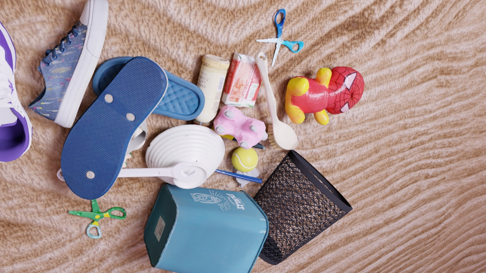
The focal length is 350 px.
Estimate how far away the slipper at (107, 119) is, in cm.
63.8
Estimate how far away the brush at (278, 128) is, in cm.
80.0
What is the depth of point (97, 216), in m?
0.770
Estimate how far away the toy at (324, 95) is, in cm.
86.4
